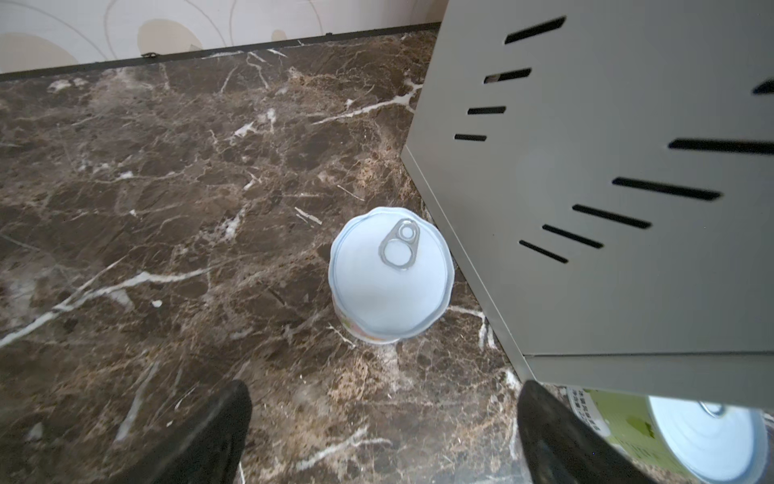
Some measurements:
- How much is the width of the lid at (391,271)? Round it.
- 7 centimeters
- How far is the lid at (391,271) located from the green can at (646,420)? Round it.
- 17 centimeters
